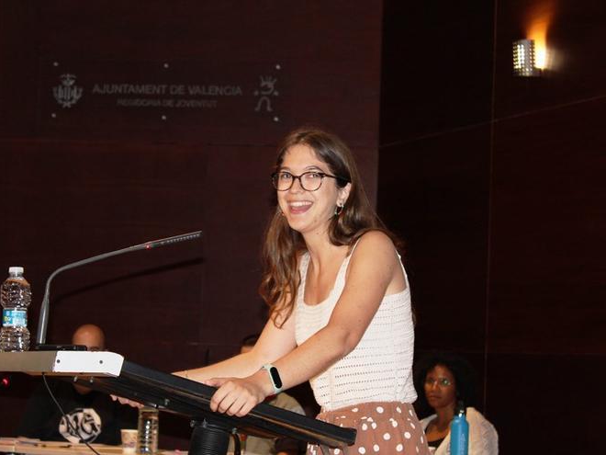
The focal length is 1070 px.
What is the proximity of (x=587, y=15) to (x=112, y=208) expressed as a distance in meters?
3.25

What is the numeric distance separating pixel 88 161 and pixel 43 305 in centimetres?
446

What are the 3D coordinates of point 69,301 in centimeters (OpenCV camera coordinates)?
(-150, 48, 682)

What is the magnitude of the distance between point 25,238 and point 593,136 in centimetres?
367

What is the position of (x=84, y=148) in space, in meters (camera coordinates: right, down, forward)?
(-1.42, -0.51, 6.89)

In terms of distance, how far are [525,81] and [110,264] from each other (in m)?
2.90

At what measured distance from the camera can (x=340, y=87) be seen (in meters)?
6.89

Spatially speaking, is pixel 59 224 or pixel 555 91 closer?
pixel 555 91

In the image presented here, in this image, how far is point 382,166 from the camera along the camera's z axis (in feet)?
22.3

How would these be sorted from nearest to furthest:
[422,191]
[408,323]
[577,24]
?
[408,323], [577,24], [422,191]

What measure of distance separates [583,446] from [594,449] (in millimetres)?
70

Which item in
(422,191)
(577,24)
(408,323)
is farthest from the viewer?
(422,191)

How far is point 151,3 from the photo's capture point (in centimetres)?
694

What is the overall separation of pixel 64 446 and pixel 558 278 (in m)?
2.54

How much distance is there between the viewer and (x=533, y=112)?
214 inches

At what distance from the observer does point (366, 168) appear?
6848 millimetres

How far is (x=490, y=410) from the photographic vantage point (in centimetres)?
554

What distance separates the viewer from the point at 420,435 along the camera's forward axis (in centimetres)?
236

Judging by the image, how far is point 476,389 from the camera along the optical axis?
556cm

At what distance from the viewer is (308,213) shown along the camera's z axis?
8.00ft

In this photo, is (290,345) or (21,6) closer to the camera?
(290,345)

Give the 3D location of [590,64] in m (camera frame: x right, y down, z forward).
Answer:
(1.35, -0.77, 5.08)

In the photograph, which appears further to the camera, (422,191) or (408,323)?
(422,191)
